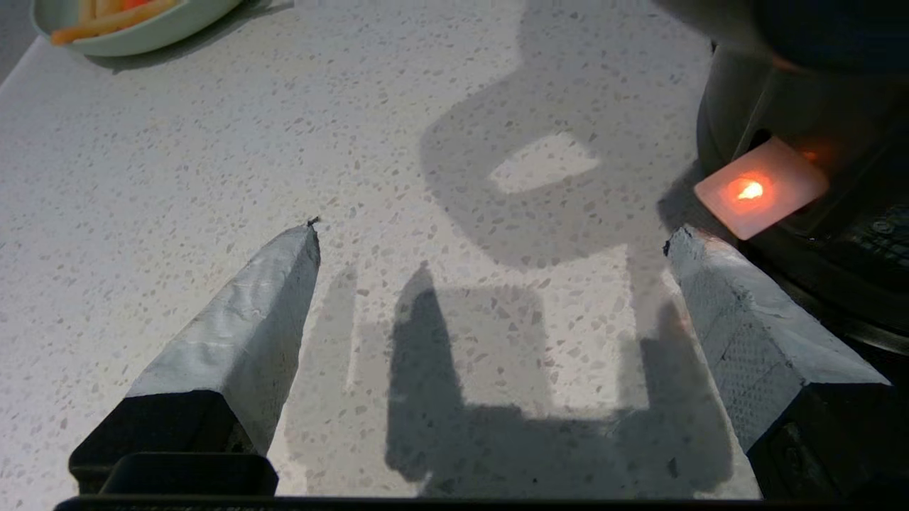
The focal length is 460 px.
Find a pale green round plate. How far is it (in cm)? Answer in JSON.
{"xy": [111, 47], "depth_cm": 27.9}
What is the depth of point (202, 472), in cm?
6.6
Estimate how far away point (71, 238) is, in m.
0.238
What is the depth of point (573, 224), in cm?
17.2
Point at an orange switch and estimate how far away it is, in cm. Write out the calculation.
Pixel: (771, 182)
Edge pixels: (742, 155), (781, 219)
Size in pixels = sqrt((781 - 742)^2 + (219 - 155)^2) = 75 px
True size: about 1.8 cm
Depth = focal length * true size / size in pixels = 460 * 1.8 / 75 = 11.0 cm
